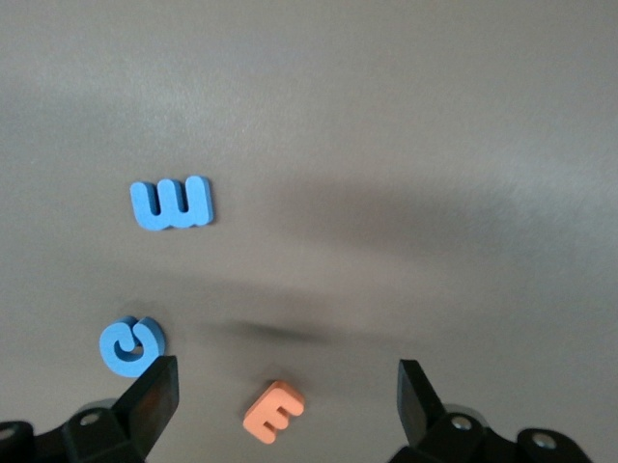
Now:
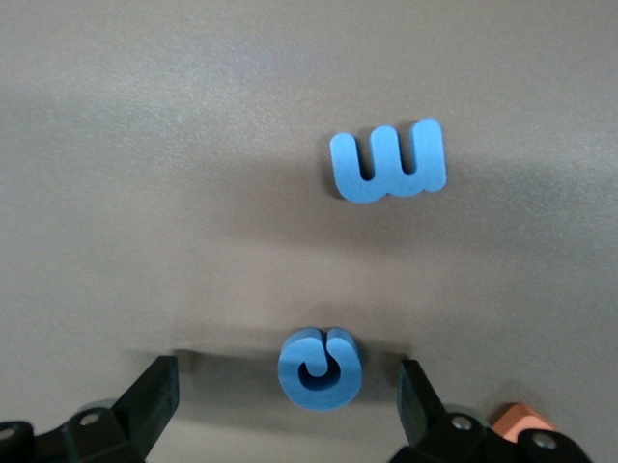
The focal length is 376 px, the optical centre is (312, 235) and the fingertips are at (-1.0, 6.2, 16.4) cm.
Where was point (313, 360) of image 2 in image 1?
[124, 339]
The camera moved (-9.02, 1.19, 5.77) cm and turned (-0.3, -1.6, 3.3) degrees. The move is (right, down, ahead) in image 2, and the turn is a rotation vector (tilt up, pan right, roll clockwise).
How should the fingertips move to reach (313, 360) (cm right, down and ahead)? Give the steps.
Match in image 1: (124, 339)
Lens distortion: small
Without the rotation = (124, 339) rotated by (0.3, 1.6, -3.3) degrees = (143, 346)
Shift in x = 143 − 313 = -170 px
Pixels from centre = 143 − 312 = -169 px
Depth = (focal length × move right − pixels from centre × move ahead) ÷ shift = (376 × (-9.02) − (-169) × 5.77) ÷ (-170) = (-3391.52 − (-975.13)) ÷ (-170) = -2416.39 ÷ (-170) = 14.2 cm
Right of the camera = (x − centre x) × depth ÷ focal length = (313 − 312) × 14.2 ÷ 376 = 0.0 cm
Down from the camera = (y − centre y) × depth ÷ focal length = (360 − 235) × 14.2 ÷ 376 = 4.7 cm
Offset = (right, down, depth) − fingertips = (0.0, 4.7, 14.2) − (-1.0, 6.2, 16.4) = (1.0, -1.5, -2.2) cm
Would the fingertips close on that exact spot? maybe
